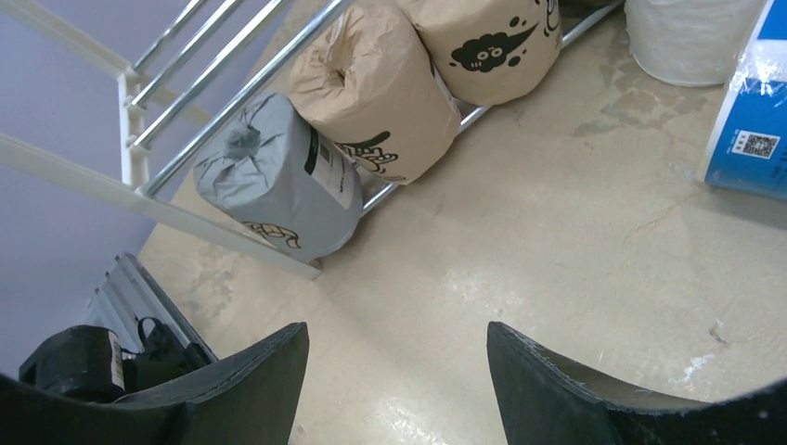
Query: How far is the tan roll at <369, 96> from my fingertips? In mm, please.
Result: 172
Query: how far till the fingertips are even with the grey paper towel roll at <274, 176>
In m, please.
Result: 0.155
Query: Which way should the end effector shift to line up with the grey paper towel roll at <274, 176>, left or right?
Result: left
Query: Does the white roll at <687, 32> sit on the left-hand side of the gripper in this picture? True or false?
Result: False
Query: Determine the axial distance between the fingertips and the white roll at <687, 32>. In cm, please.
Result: 19.0
